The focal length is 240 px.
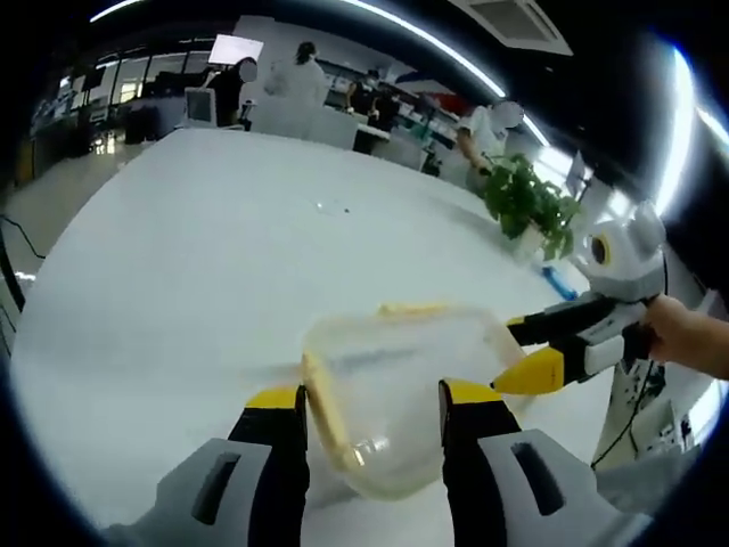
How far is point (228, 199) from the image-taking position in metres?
0.316

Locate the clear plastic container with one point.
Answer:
[399,370]

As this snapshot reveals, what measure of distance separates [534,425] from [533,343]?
0.123 m

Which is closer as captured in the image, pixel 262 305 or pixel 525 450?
pixel 525 450

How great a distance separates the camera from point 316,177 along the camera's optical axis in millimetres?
514

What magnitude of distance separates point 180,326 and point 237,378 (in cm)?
6.9

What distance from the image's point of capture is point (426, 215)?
23.20 inches

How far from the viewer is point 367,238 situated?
14.81 inches

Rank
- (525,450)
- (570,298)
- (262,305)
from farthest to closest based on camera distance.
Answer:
1. (570,298)
2. (262,305)
3. (525,450)

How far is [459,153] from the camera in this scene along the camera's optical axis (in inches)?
55.30

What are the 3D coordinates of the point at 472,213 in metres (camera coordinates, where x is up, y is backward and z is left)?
(0.234, -0.867, -0.391)

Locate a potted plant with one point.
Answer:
(523, 199)

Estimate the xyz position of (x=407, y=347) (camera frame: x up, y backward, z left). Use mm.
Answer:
(-58, -184, -28)

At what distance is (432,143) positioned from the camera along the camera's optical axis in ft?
13.469

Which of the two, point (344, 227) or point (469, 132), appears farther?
point (469, 132)

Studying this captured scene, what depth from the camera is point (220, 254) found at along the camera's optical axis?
0.752ft

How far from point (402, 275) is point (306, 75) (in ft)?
7.092

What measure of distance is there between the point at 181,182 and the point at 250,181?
0.446 ft

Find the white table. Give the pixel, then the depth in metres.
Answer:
(171, 285), 0.172 metres

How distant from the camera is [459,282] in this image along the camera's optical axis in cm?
38.5
